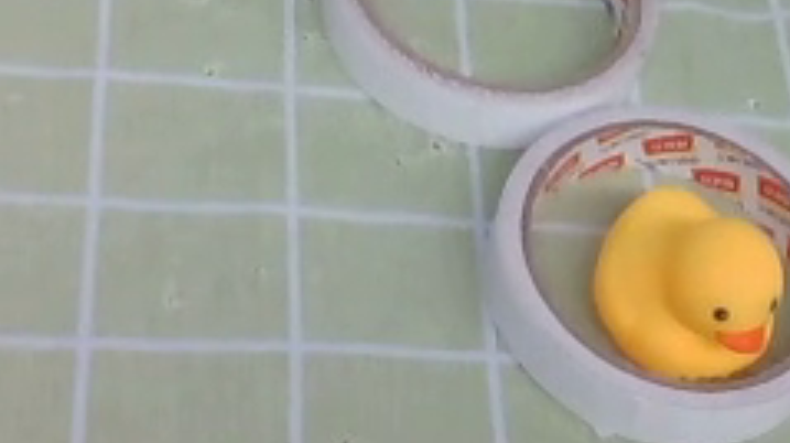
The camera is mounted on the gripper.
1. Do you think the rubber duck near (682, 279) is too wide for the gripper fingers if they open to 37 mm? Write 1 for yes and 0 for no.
1
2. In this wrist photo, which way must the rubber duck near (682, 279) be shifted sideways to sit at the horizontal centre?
left
